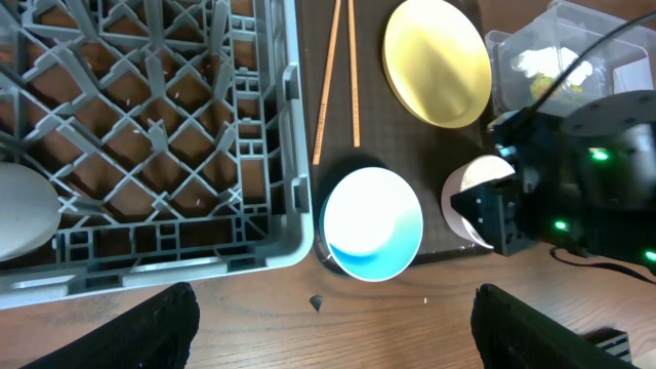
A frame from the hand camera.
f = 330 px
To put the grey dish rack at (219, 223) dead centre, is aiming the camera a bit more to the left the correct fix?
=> Yes.
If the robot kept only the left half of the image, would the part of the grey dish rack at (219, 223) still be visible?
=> Yes.
